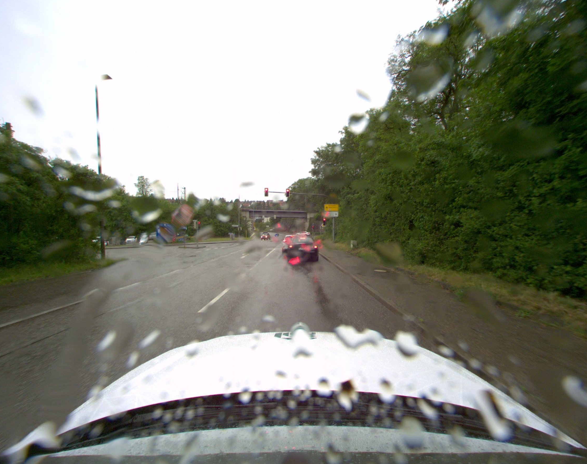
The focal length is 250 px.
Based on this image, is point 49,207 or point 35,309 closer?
point 35,309

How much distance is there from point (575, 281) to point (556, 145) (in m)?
2.68

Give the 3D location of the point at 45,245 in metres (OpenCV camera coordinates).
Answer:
(-10.87, 0.61, 11.03)

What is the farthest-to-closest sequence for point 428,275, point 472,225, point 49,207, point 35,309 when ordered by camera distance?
point 49,207, point 428,275, point 472,225, point 35,309

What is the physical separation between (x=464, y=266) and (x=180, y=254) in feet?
59.7

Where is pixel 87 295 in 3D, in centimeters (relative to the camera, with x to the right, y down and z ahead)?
(-517, 157, 630)

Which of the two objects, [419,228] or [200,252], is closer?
[419,228]

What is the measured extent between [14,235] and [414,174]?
16.9 m

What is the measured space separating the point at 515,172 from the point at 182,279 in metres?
9.65

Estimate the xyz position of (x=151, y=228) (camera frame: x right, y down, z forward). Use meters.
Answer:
(-36.60, -0.89, 65.30)

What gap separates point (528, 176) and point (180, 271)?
11139mm

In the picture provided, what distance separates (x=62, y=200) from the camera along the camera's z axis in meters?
13.4

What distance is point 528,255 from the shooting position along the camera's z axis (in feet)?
17.8

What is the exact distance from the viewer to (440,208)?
10000mm

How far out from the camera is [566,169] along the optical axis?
4891 millimetres

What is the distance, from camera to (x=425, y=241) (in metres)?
9.60

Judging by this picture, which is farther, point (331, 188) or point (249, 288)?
point (331, 188)

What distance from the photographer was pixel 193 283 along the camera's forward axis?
298 inches

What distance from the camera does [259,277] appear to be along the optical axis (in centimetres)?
858

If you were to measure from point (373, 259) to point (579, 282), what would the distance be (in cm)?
889

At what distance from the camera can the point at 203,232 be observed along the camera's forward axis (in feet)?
221

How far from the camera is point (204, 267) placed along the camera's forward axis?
11172 mm

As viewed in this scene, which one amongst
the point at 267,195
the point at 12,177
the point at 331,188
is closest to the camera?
the point at 12,177
